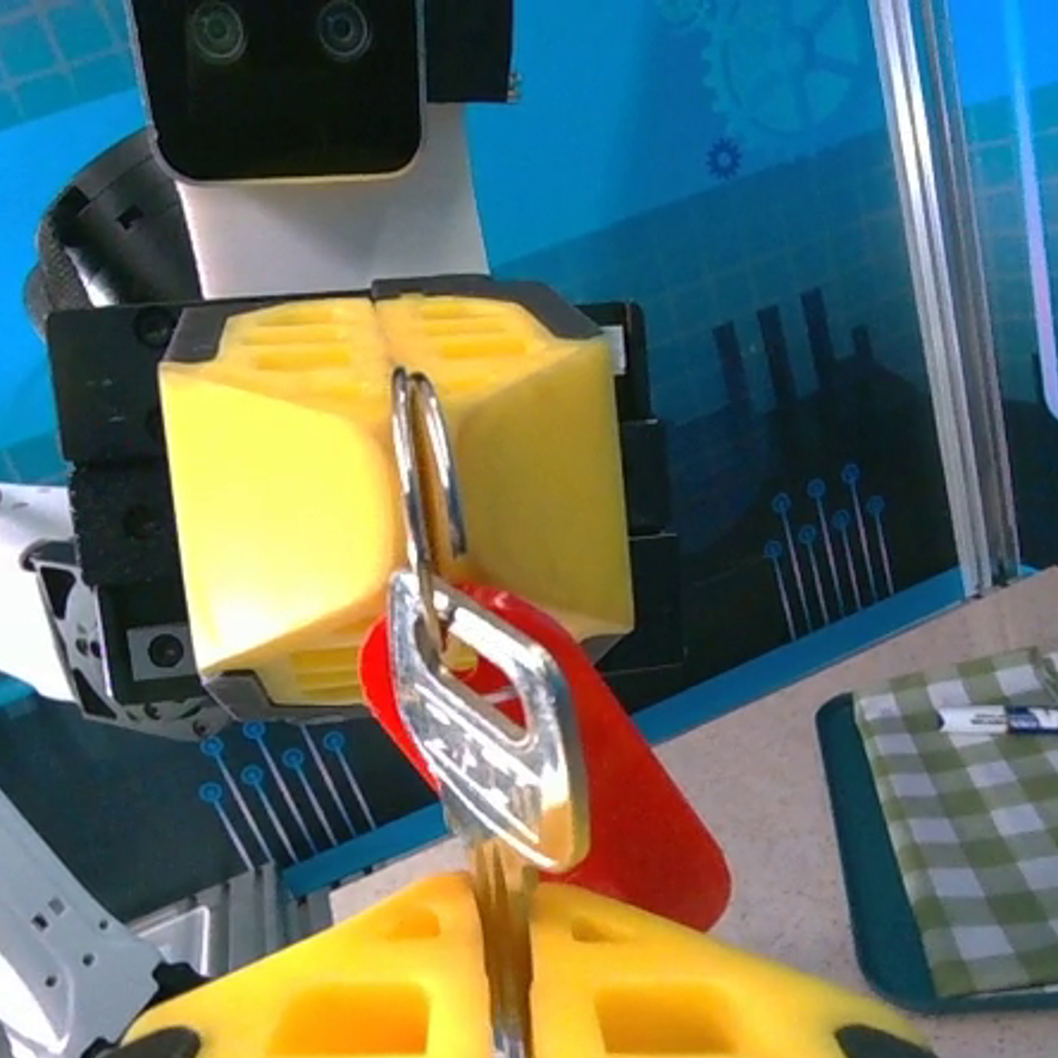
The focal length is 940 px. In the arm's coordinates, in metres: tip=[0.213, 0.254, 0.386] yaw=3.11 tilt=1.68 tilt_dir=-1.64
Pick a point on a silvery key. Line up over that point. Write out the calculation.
Silvery key: pixel (492, 727)
Going straight down, the gripper lands at: (512, 927)
Offset right in the image: about 0.006 m (as if seen from straight overhead; perspective puts the point's pixel left of the landing spot)
Offset up in the image: about -0.012 m (as if seen from straight overhead; perspective puts the point's pixel above the landing spot)
Image right, in the arm's axes = (cos(yaw), sin(yaw)) = (cos(3.11), sin(3.11)) = (-1.000, 0.032)
Image up, in the arm's axes = (-sin(yaw), cos(yaw)) = (-0.032, -1.000)
Move = offset right * image right + offset up * image up = 0.006 * (-1.000, 0.032) + (-0.012) * (-0.032, -1.000) = (-0.006, 0.012) m
Target = tip + move = (0.213, 0.254) + (-0.006, 0.012) = (0.207, 0.266) m
Distance to move = sqrt((-0.006)^2 + 0.012^2) = 0.013 m
Lined up before the move (within 0.02 m)? 0.013 < 0.02, so yes
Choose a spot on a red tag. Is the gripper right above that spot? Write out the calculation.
Red tag: pixel (627, 799)
Going straight down, the gripper lands at: (512, 927)
Offset right in the image: about 0.014 m
Offset up in the image: about 0.006 m
Image right, in the arm's axes = (cos(yaw), sin(yaw)) = (cos(3.11), sin(3.11)) = (-1.000, 0.032)
Image up, in the arm's axes = (-sin(yaw), cos(yaw)) = (-0.032, -1.000)
Move = offset right * image right + offset up * image up = 0.014 * (-1.000, 0.032) + 0.006 * (-0.032, -1.000) = (-0.014, -0.006) m
Target = tip + move = (0.213, 0.254) + (-0.014, -0.006) = (0.199, 0.248) m
Distance to move = sqrt((-0.014)^2 + (-0.006)^2) = 0.015 m
Lined up (within 0.02 m)? 0.015 < 0.02, so yes
